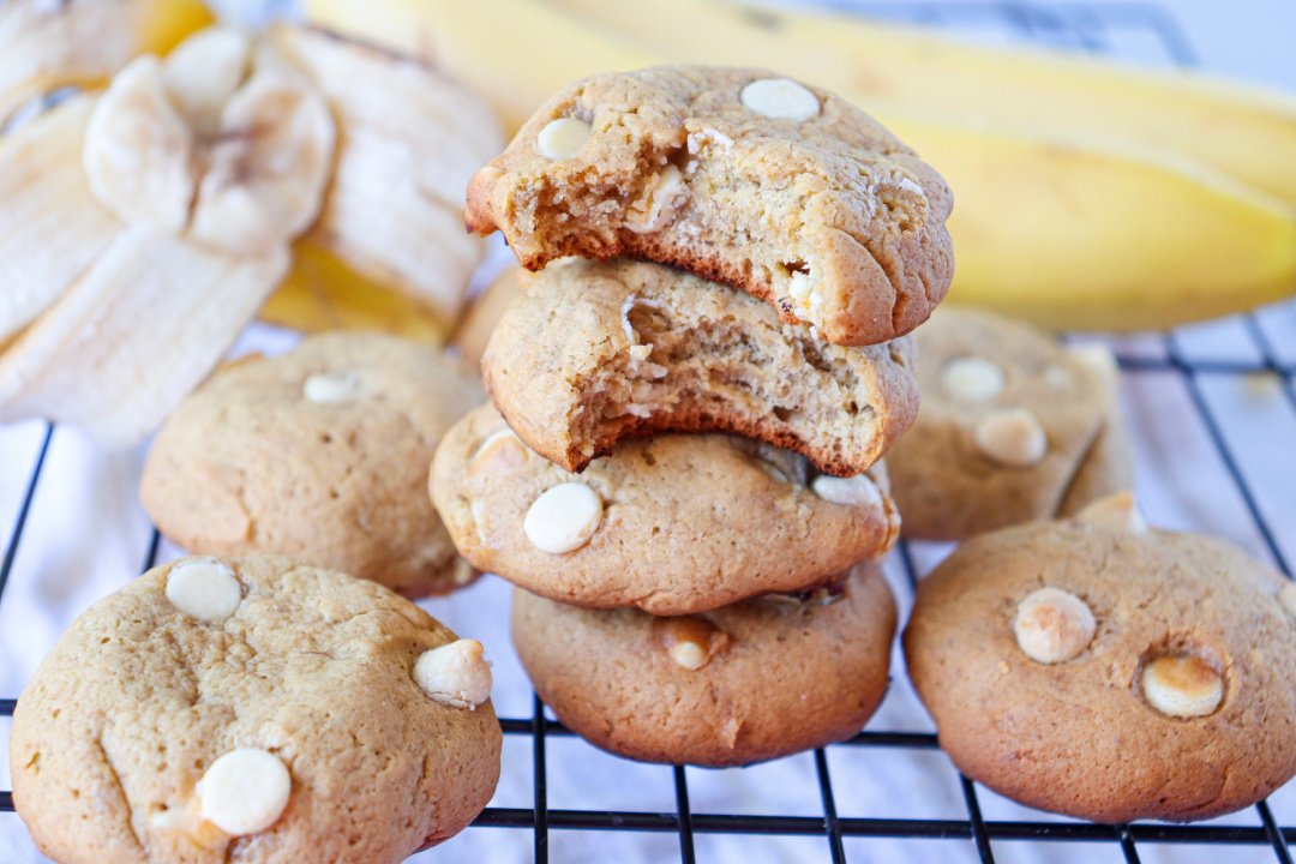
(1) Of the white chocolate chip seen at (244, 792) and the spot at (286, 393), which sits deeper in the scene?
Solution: spot at (286, 393)
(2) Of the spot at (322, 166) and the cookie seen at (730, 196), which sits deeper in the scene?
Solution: spot at (322, 166)
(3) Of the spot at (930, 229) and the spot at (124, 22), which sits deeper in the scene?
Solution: spot at (124, 22)
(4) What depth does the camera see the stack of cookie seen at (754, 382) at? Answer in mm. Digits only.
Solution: 226
